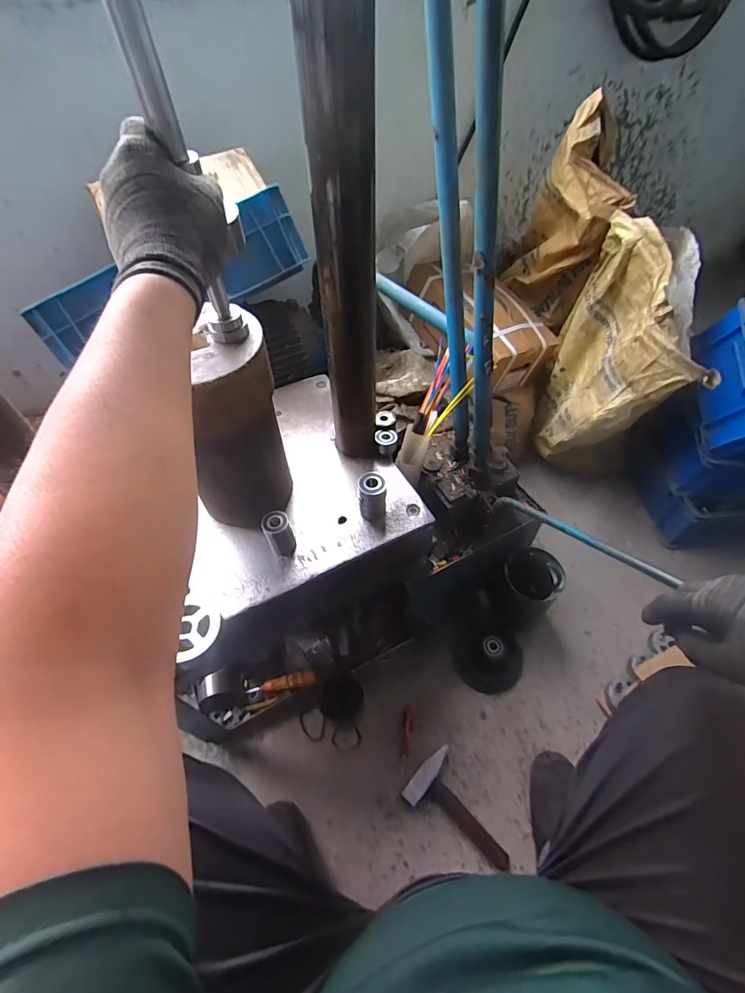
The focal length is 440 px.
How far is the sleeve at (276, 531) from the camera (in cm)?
58.1
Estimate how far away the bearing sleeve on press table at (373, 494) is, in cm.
61.2
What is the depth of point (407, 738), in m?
0.839
